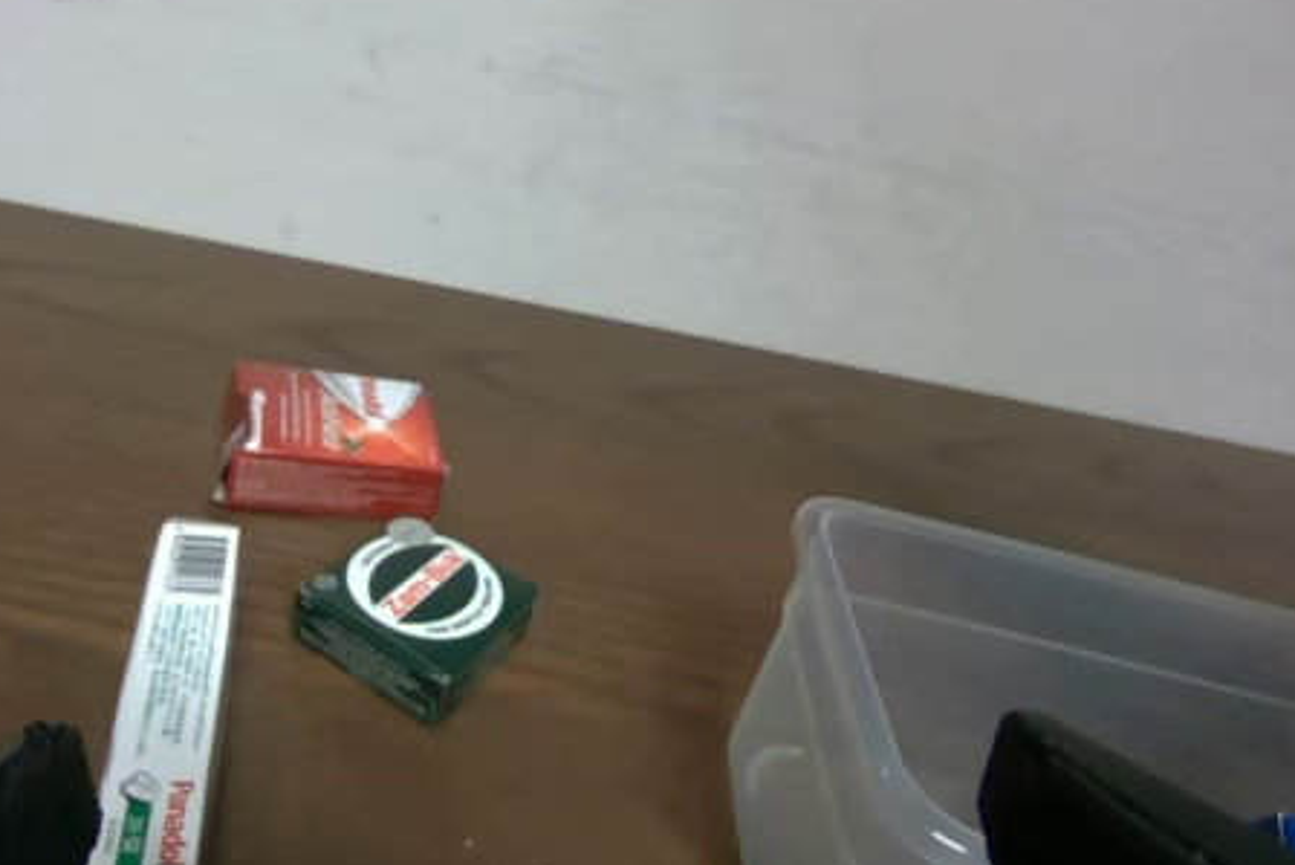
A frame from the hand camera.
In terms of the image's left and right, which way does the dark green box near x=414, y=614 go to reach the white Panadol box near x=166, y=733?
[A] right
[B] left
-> B
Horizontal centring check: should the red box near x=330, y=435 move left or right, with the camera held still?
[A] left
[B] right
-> B
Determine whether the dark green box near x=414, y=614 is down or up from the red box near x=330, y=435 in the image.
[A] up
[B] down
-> B
